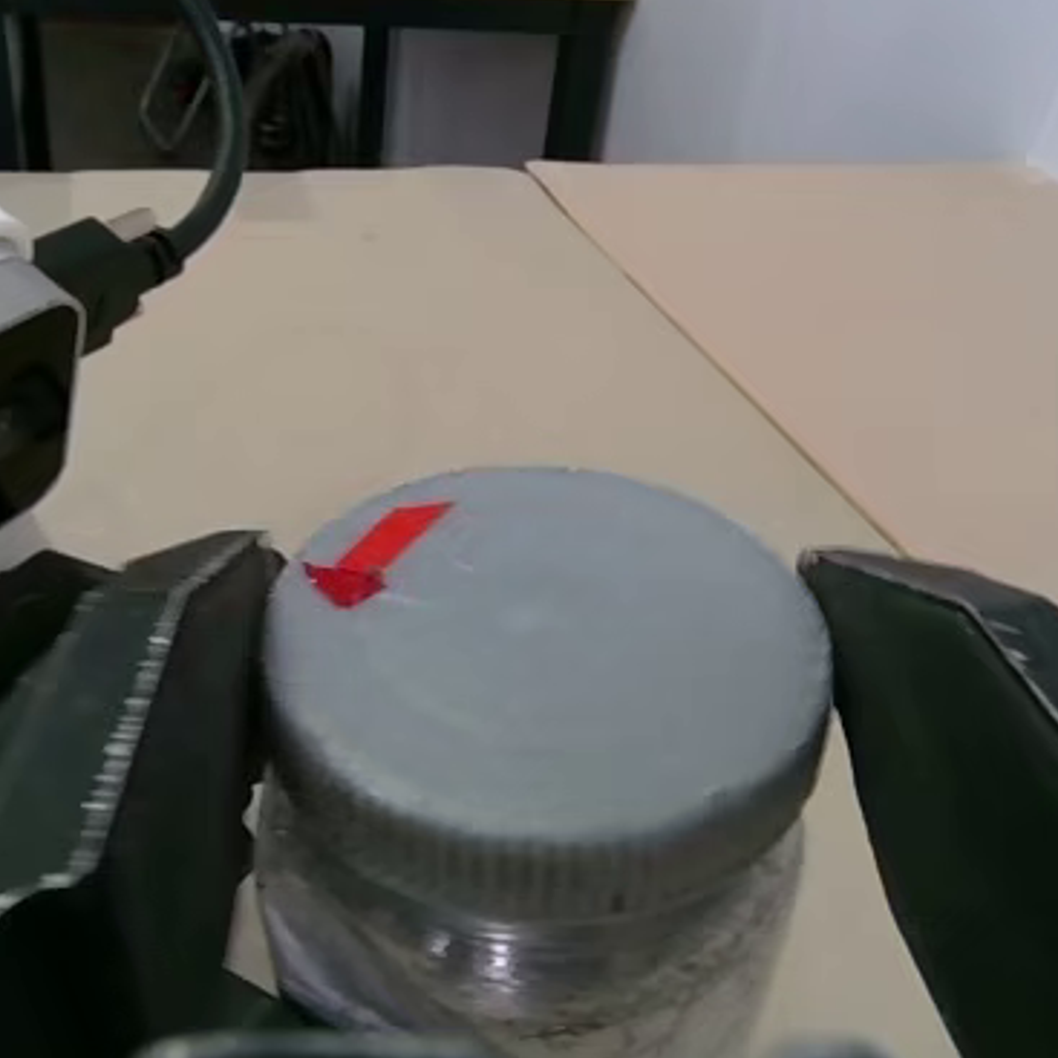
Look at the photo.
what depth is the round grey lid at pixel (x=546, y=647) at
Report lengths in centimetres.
9.1 centimetres
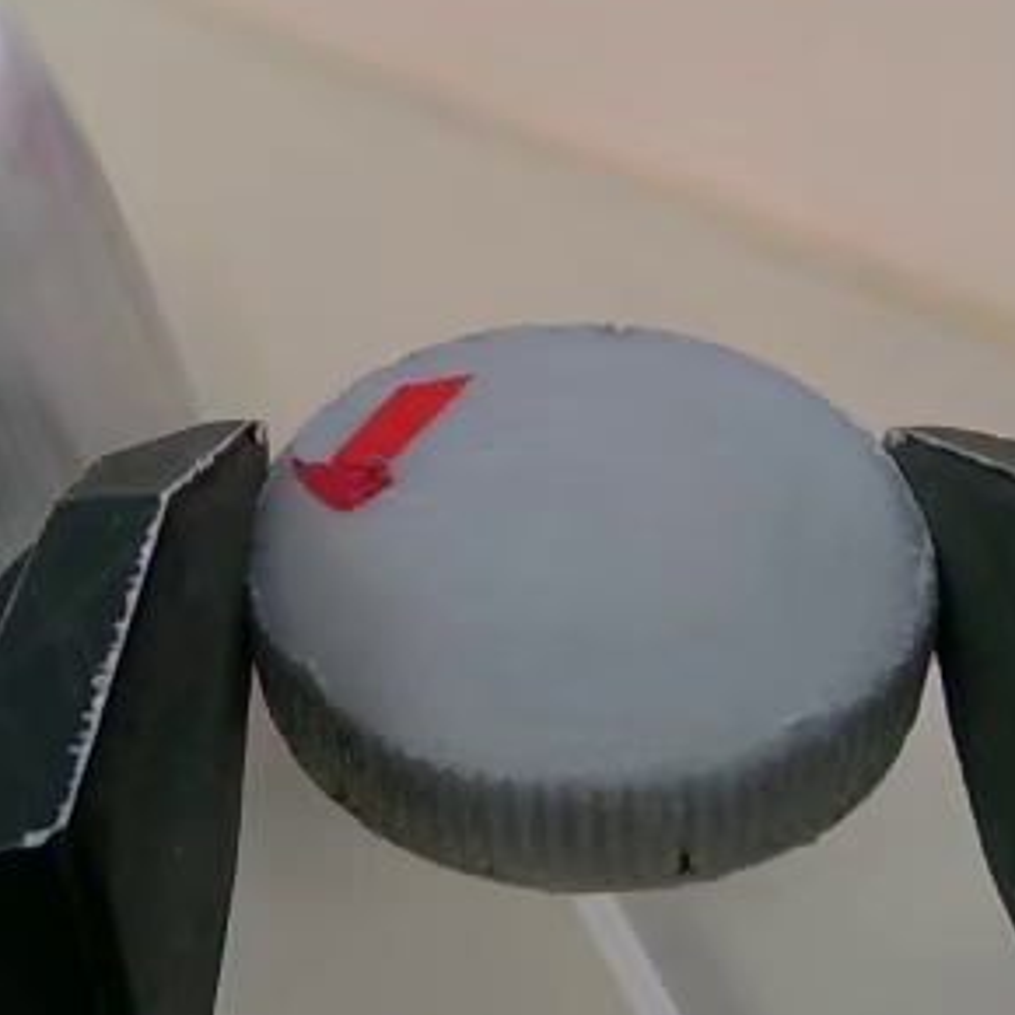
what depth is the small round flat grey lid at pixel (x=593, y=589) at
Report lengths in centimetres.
8.9 centimetres
